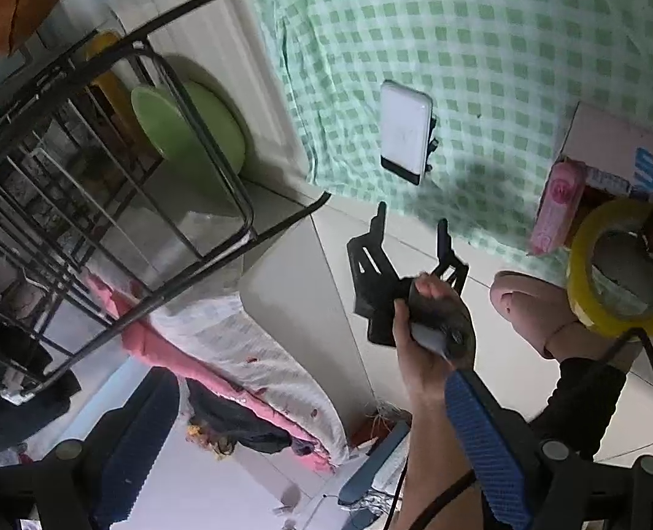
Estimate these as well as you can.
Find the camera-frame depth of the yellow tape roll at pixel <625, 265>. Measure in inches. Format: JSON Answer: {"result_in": 9.6}
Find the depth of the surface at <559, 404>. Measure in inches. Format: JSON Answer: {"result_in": 14.8}
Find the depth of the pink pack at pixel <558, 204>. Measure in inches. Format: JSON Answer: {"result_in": 9.4}
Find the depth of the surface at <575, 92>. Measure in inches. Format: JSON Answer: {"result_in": 9.8}
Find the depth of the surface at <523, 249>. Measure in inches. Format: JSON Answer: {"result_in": 17.7}
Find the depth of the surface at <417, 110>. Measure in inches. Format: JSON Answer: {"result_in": 15.4}
